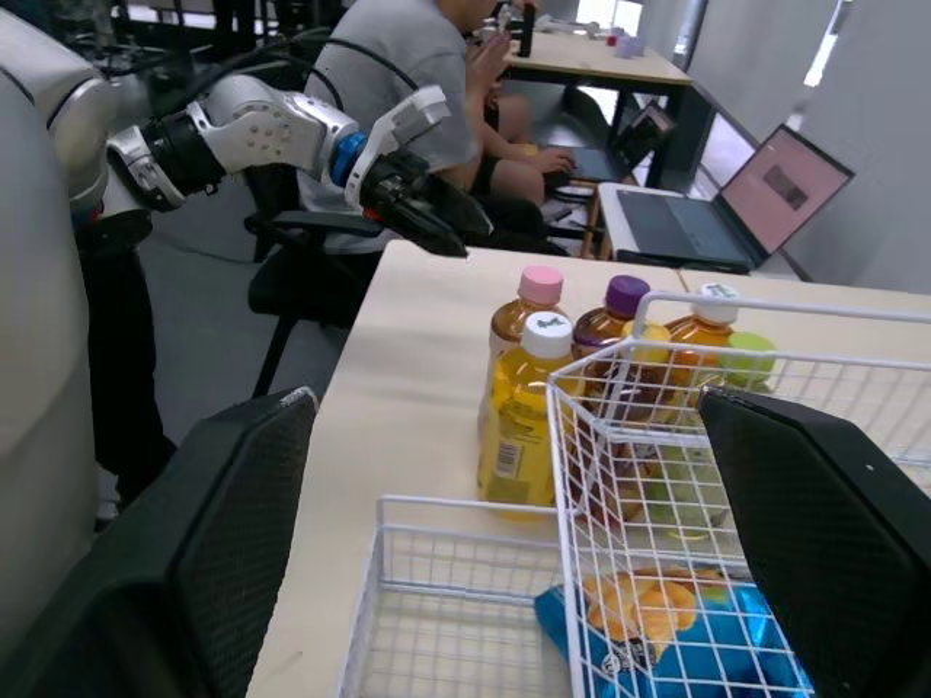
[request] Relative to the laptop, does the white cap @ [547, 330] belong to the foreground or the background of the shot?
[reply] The foreground
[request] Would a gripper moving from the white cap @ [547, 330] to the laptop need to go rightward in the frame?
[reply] Yes
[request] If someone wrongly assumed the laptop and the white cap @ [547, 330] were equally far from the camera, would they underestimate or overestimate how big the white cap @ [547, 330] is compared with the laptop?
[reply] Overestimate
